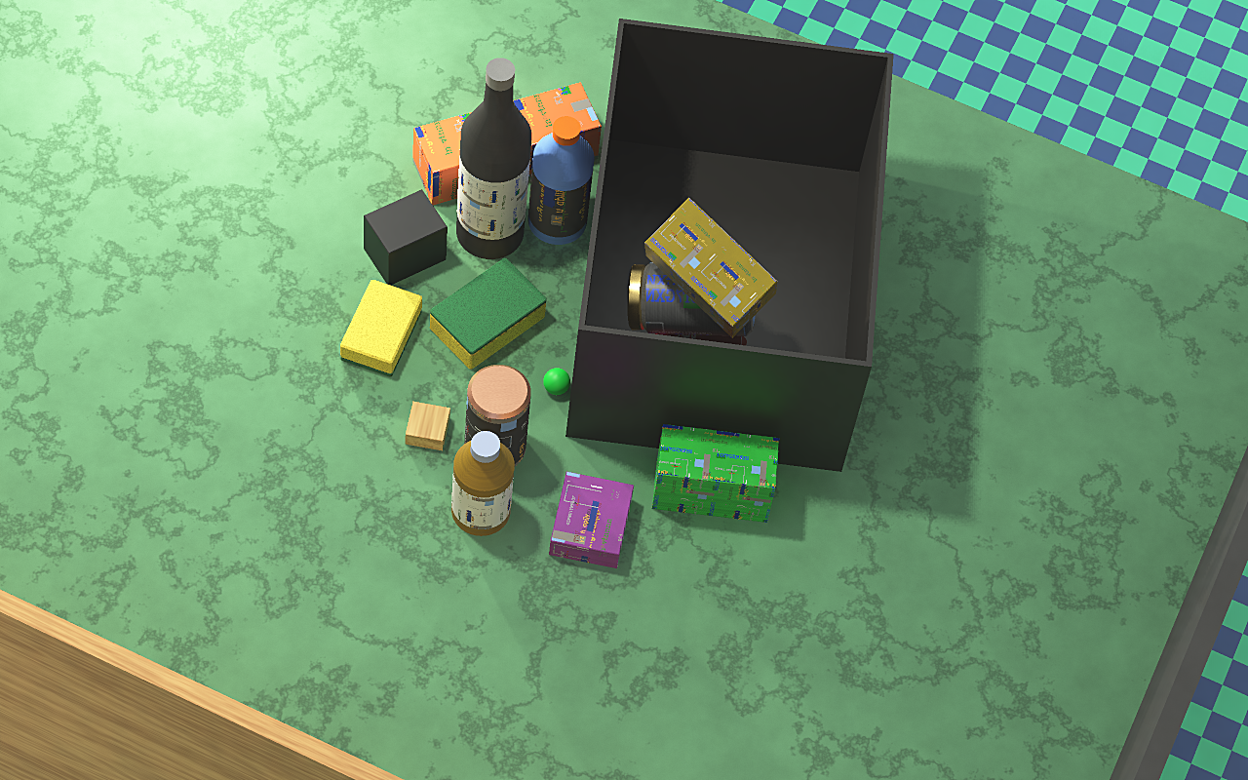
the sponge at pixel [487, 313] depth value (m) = 3.21
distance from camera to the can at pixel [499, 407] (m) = 3.06
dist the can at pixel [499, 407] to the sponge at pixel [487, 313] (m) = 0.19
